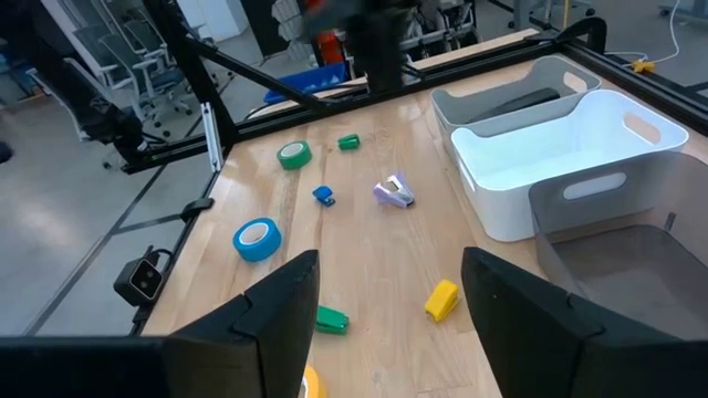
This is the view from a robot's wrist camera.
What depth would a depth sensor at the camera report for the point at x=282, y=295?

0.072 meters

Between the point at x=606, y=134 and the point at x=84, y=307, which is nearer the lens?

The point at x=606, y=134

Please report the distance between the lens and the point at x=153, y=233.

2.293 meters

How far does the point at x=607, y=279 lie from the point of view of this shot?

0.323 meters

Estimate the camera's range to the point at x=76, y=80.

0.705 meters

